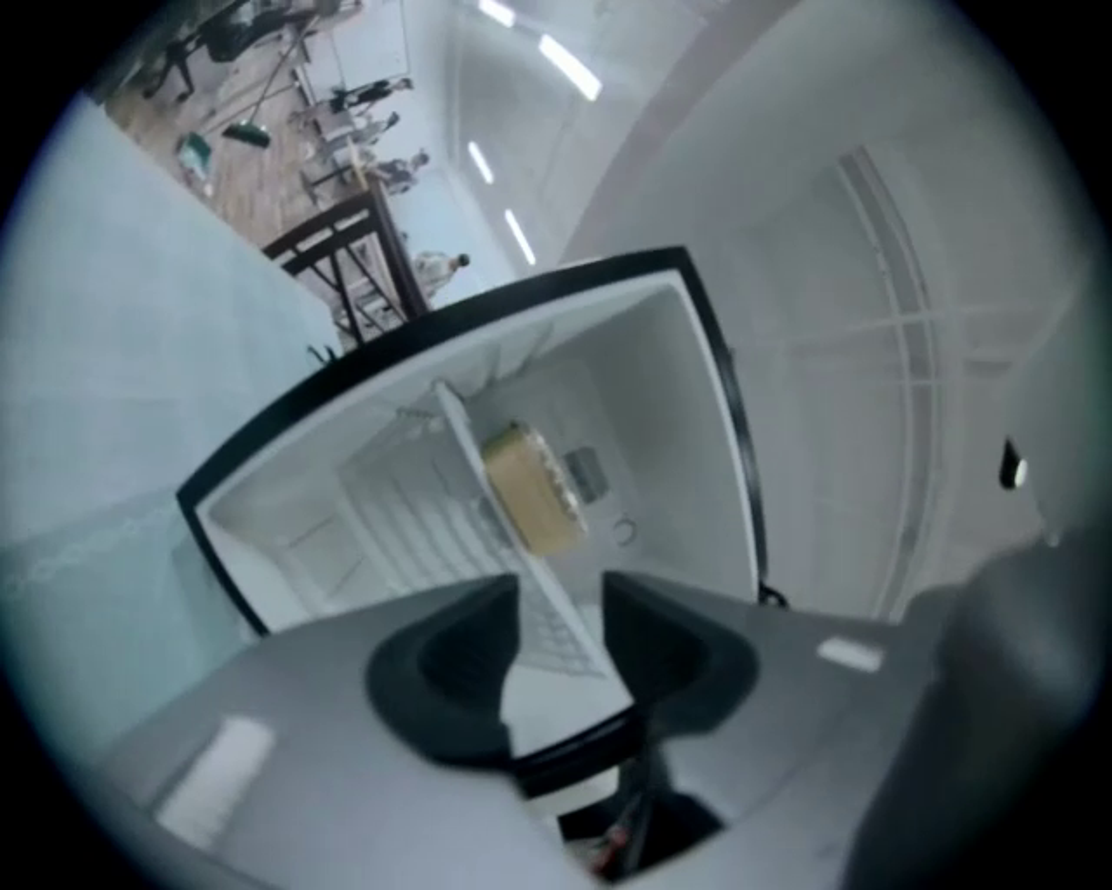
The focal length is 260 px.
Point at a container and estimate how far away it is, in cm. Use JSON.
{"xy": [532, 491], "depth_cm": 19.0}
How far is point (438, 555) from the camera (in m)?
0.34
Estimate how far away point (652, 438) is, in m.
0.29
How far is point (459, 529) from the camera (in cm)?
34.7
